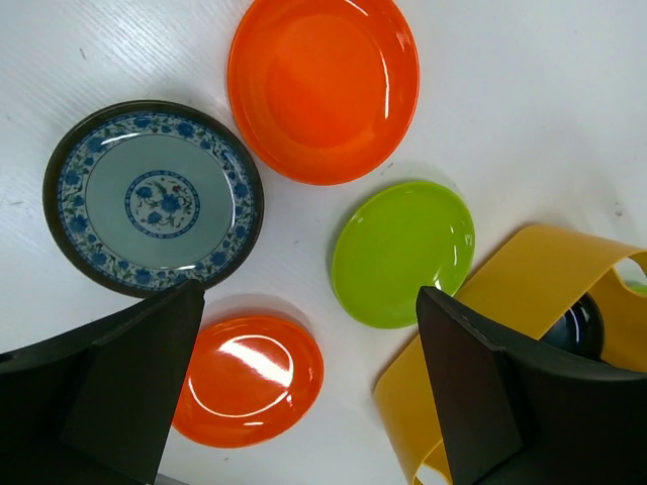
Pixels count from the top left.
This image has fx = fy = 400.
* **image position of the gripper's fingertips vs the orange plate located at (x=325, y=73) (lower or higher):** Lower.
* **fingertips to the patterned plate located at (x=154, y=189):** 20.0 cm.
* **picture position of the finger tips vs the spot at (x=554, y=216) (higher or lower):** Lower.
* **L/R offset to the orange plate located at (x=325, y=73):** 0.5 cm right.
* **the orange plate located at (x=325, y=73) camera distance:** 30.3 cm.
